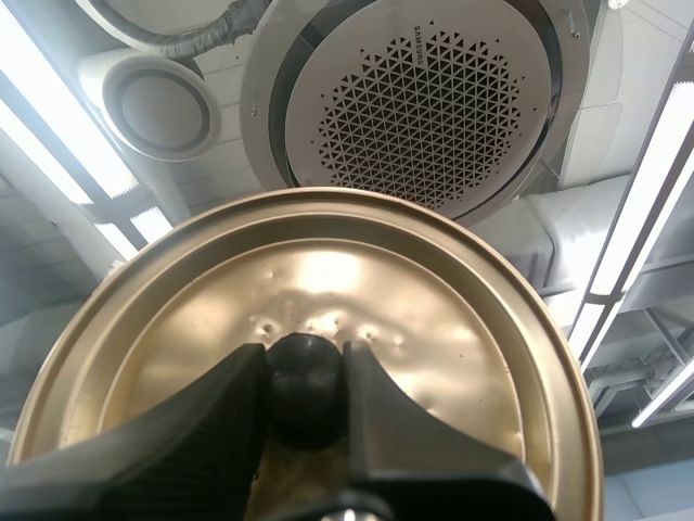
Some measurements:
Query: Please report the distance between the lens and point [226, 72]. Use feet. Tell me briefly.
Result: Estimated at 5.1 ft.
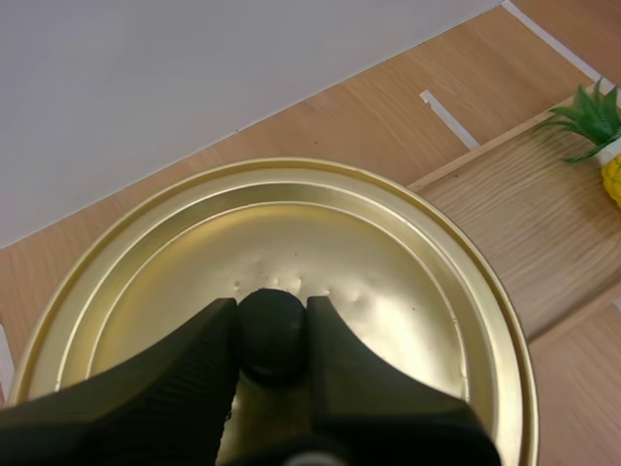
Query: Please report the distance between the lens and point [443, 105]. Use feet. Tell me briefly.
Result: Estimated at 1.3 ft.
